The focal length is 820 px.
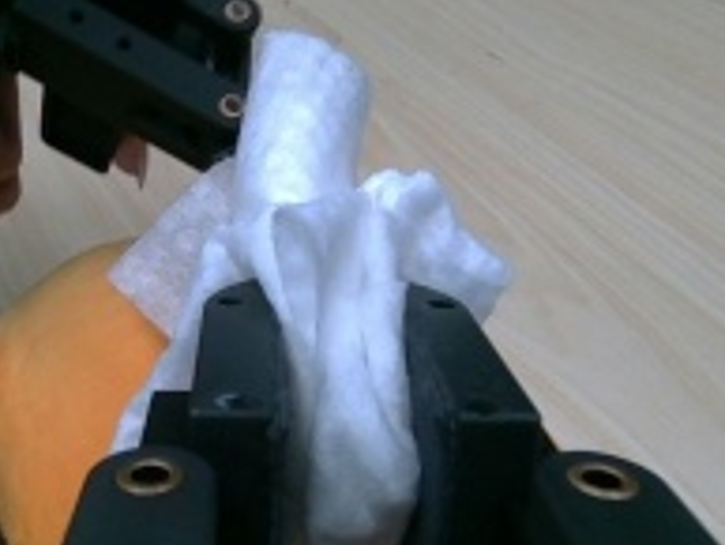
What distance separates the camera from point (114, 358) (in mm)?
107

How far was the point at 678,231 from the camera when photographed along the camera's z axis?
327 mm

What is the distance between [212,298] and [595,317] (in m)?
0.224

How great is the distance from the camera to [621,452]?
25.0 cm

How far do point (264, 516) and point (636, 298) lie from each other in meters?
0.251

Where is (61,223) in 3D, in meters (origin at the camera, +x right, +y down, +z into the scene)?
(-0.119, -0.019, 0.312)

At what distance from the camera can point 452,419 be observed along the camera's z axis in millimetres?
73

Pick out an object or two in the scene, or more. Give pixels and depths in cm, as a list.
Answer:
- crumpled white tissue (324, 287): 9.1 cm

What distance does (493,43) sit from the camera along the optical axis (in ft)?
1.411

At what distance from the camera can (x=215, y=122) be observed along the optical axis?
15.3 cm

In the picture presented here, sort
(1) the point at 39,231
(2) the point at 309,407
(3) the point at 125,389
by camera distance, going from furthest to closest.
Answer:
(1) the point at 39,231 → (3) the point at 125,389 → (2) the point at 309,407

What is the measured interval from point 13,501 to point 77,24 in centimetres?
8.9

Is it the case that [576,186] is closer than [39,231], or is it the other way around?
[39,231]

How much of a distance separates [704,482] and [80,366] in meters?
0.199

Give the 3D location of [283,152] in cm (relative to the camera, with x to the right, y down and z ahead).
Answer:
(-1.0, -1.6, 10.6)

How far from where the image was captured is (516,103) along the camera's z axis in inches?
15.31

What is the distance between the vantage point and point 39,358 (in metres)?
0.108
